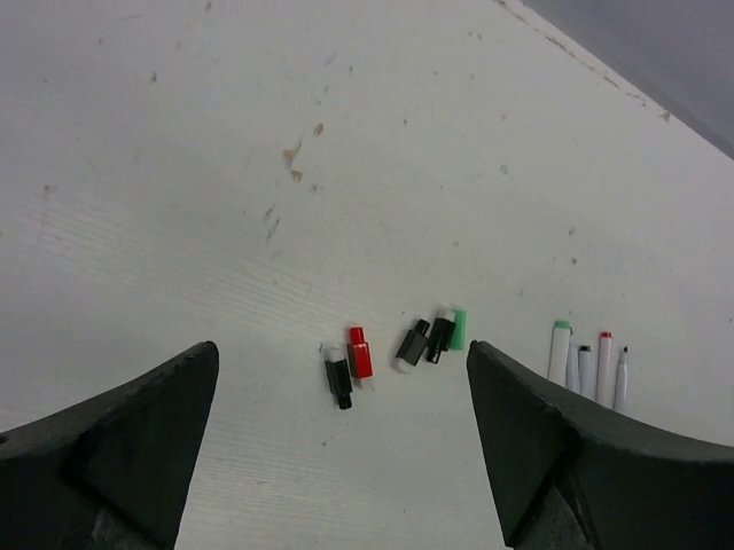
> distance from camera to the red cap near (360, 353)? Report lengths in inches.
11.9
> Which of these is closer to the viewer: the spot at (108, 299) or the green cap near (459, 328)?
spot at (108, 299)
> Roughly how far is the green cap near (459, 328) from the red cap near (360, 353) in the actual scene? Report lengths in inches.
3.3
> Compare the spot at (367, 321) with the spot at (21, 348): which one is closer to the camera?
spot at (21, 348)
